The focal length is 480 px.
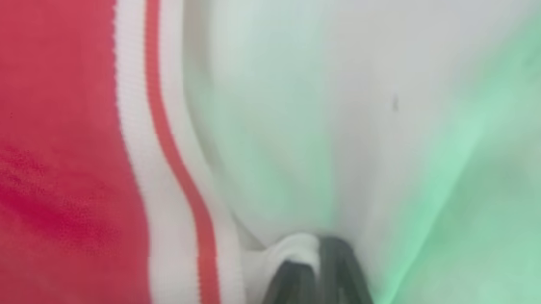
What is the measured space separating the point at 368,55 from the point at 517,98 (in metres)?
0.031

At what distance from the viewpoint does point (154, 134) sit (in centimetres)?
11.1

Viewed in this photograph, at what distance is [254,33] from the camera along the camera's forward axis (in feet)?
0.339

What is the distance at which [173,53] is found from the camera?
107 mm

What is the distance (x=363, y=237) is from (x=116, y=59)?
6.8cm

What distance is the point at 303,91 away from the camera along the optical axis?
0.102 metres

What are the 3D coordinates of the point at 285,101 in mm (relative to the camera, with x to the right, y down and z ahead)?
(3, -11, 103)

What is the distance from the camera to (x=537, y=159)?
92 millimetres

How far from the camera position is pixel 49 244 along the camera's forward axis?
0.120 meters

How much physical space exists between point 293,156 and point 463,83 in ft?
0.126

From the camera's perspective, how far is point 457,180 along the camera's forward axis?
0.096m

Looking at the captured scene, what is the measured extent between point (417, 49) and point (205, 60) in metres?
0.045

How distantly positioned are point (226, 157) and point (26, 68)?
0.053 metres

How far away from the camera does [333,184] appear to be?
0.102 metres

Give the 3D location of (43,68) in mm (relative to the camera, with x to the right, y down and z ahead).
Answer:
(-53, -20, 116)

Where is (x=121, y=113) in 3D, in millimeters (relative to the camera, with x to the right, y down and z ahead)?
(-34, -9, 111)

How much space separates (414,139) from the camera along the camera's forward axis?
9.4cm
